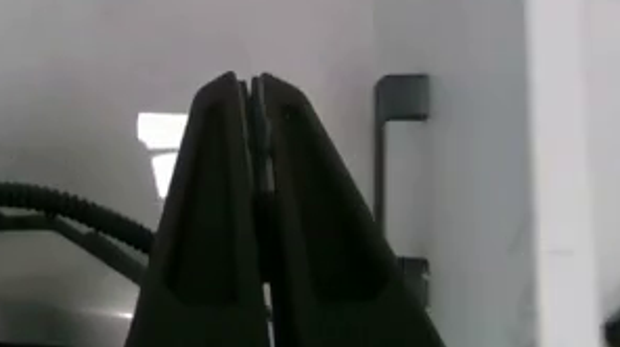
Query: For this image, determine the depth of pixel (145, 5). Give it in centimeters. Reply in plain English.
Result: 65.6 cm.
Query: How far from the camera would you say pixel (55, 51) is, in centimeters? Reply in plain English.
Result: 65.6 cm or so.
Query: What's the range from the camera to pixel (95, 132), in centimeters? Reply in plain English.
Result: That's 65.3 cm.
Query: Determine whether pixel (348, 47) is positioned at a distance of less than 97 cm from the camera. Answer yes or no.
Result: yes
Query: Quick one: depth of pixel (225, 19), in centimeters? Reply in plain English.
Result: Maybe 65.8 cm.
